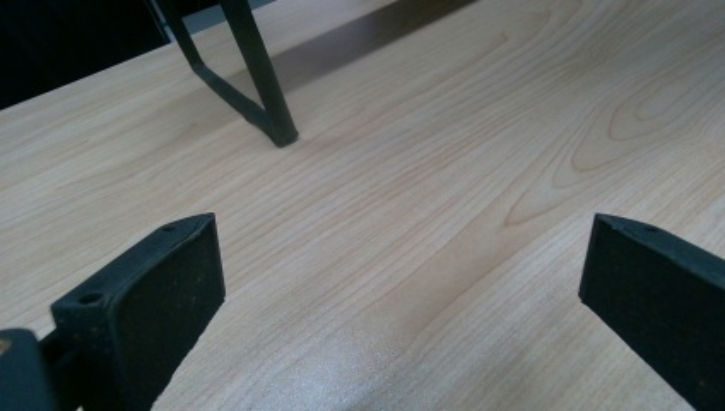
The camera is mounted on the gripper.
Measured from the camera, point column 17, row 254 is 21.4 centimetres away.
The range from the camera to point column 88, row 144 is 29.4 centimetres.
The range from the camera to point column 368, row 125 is 25.1 centimetres.
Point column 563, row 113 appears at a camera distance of 22.4 centimetres.
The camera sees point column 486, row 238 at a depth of 16.7 centimetres.
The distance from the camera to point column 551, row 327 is 13.5 centimetres.
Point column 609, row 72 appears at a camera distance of 24.6 centimetres.
